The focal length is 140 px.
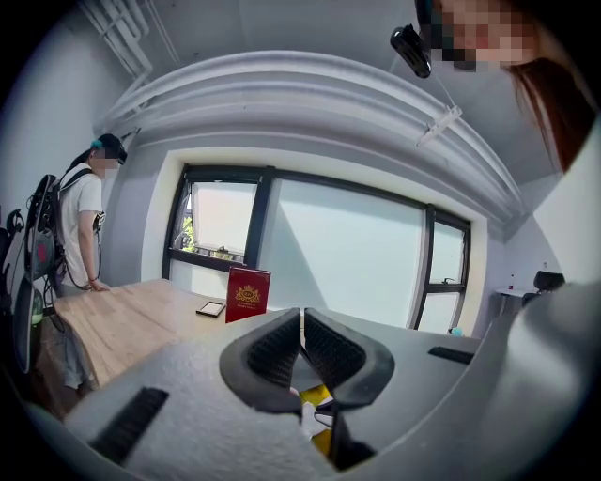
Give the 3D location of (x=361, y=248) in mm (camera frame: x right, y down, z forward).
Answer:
(533, 77, 1194)

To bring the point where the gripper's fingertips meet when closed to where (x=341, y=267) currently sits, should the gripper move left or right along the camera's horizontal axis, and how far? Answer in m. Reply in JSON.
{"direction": "right", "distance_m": 0.341}

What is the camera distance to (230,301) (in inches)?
20.86

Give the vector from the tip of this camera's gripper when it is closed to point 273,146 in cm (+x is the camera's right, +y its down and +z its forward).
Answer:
(-19.7, -71.2, 77.1)

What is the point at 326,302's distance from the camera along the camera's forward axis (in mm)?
1157

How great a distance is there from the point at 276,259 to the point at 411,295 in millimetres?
1411

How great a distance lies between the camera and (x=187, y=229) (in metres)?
1.264

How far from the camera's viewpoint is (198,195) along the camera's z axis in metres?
1.262

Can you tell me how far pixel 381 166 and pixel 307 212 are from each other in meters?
0.691

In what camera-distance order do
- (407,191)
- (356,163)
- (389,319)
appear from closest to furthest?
(356,163), (407,191), (389,319)

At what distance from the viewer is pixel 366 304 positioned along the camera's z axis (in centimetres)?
116.9

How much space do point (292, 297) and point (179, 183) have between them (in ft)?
4.999

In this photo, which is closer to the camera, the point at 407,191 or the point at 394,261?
the point at 407,191

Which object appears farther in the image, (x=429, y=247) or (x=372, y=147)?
(x=429, y=247)

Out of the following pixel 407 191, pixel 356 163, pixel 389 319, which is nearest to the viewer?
pixel 356 163

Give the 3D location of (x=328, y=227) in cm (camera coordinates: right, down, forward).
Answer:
(23.5, -10.3, 119.5)

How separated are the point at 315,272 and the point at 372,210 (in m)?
0.766

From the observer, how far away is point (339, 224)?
3.935ft

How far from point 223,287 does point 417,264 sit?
1.889 metres

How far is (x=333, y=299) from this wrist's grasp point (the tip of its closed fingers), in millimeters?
1183

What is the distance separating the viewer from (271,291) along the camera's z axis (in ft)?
3.755

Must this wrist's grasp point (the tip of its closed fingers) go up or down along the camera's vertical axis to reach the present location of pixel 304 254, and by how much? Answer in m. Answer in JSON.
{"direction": "down", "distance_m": 0.067}

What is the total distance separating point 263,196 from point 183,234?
96.4 cm

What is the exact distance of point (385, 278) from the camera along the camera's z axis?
3.900 ft

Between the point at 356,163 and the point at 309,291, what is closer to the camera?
the point at 356,163

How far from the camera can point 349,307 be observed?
1.162 metres

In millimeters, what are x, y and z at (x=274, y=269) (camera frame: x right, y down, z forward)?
(-218, 246, 1159)
